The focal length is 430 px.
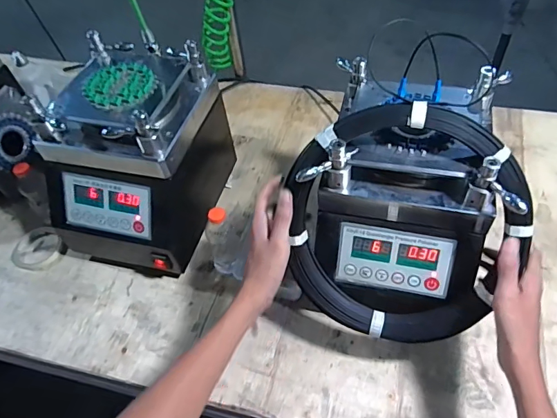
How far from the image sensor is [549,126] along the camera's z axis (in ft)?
2.907

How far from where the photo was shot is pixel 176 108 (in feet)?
2.264

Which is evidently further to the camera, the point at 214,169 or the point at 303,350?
the point at 214,169

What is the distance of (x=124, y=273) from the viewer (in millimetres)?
791

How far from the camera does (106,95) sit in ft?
2.152

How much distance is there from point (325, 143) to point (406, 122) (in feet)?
0.325

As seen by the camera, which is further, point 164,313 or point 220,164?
point 220,164

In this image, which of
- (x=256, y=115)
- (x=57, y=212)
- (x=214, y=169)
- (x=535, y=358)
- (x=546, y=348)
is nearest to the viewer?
(x=535, y=358)

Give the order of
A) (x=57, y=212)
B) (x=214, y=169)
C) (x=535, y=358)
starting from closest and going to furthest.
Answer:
(x=535, y=358) < (x=57, y=212) < (x=214, y=169)

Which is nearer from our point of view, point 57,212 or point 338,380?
point 338,380

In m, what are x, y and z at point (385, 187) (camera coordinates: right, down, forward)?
(0.139, -0.028, 0.543)

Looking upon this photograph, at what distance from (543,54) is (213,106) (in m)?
2.117

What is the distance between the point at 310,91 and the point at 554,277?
0.667m

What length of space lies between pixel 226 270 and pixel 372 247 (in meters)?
0.295

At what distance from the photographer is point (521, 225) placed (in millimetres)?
490

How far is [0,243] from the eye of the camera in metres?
0.856

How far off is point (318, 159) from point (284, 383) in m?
0.339

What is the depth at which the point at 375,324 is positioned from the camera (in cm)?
57.5

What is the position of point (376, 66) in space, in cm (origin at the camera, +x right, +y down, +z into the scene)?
(61.0, -88.3, 260.2)

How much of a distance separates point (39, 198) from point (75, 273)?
0.162m

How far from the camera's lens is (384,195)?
0.535 meters

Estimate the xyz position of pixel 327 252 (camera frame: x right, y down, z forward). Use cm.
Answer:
(7.0, 6.1, 59.9)

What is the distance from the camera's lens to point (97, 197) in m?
0.693
